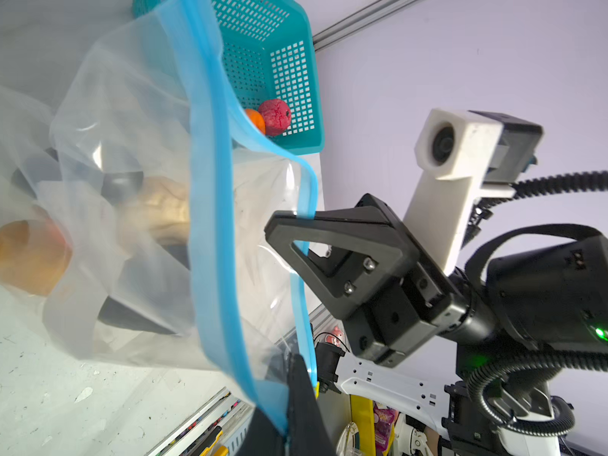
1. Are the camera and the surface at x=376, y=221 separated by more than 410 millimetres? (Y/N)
N
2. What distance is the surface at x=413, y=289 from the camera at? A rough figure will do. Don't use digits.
one hundred sixty-two millimetres
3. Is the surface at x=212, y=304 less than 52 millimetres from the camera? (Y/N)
N
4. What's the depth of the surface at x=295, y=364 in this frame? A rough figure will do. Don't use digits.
eighty-six millimetres
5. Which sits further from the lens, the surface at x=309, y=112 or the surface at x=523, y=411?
the surface at x=309, y=112
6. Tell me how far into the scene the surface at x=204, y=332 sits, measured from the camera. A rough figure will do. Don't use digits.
seventy-eight millimetres
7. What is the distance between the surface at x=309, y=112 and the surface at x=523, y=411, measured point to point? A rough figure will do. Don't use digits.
five hundred forty-one millimetres
